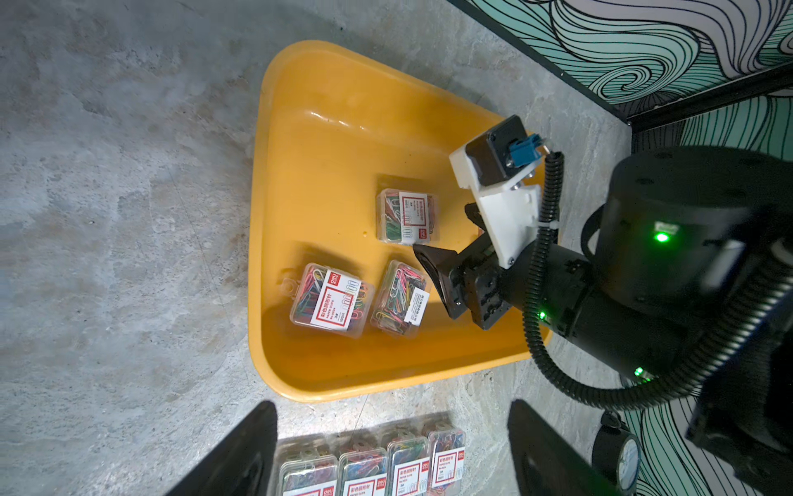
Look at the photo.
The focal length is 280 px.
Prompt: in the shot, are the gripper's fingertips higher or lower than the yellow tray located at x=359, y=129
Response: lower

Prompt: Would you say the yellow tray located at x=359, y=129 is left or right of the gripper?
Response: left

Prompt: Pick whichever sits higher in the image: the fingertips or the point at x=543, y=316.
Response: the point at x=543, y=316

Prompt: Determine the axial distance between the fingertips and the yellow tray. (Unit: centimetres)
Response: ~25 cm

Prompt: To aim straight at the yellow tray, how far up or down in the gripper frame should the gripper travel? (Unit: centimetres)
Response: up by 6 cm

